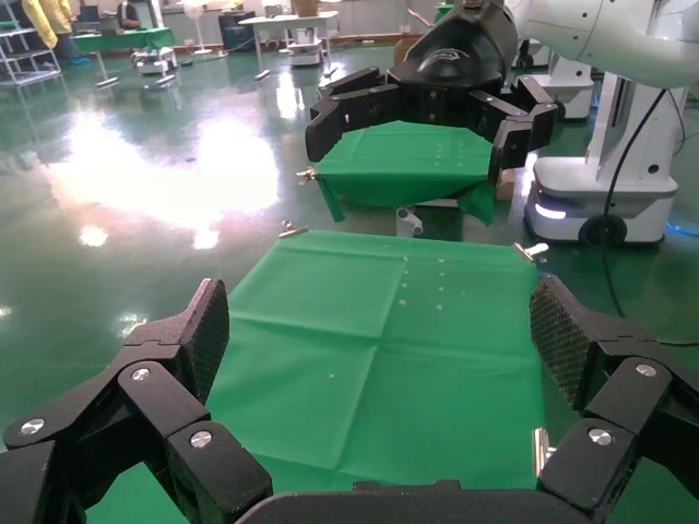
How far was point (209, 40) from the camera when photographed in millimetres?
5542

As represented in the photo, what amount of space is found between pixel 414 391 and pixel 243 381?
10.27 inches

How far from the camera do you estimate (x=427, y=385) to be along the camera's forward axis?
72.2cm

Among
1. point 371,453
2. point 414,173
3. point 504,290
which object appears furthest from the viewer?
point 414,173

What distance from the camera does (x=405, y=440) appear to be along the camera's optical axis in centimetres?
64.7

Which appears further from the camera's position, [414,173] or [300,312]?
[414,173]

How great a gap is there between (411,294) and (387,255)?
136 mm

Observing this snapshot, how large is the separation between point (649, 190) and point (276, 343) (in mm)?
1337

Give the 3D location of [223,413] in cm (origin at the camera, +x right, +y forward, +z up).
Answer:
(-18.1, 67.5, -21.7)

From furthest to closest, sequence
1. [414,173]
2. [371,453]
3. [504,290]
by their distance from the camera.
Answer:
1. [414,173]
2. [504,290]
3. [371,453]

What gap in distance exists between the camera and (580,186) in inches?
61.12

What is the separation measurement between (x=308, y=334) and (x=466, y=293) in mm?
310

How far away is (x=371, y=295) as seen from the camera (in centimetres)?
89.8

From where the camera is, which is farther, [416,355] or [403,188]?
[403,188]

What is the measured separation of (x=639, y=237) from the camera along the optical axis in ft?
5.307

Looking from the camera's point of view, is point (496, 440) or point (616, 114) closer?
point (496, 440)

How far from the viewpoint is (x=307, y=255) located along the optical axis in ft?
3.324

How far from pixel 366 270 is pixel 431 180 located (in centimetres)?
47.6

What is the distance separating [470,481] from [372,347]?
0.260 metres

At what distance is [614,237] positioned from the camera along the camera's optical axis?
162.2 centimetres

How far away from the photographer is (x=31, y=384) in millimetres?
1314

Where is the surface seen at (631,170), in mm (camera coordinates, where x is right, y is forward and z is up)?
(901, 1512, 291)

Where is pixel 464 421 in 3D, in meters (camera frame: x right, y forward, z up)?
(0.163, 0.670, -0.227)
